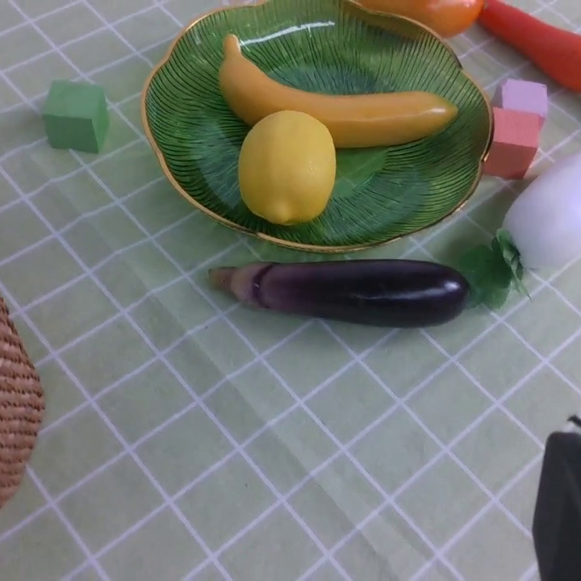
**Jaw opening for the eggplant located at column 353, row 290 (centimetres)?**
3.8 centimetres

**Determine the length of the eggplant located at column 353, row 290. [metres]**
0.151 metres

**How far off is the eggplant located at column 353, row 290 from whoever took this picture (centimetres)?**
43.6 centimetres

